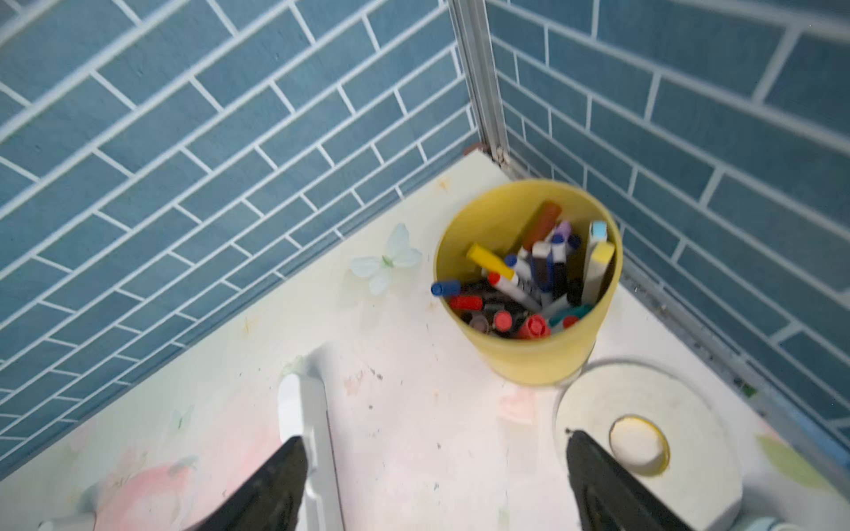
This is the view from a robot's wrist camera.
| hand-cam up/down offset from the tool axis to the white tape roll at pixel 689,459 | down: 5.2in |
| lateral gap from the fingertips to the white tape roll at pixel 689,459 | right: 7.9in |
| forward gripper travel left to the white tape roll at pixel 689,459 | 3.4in |
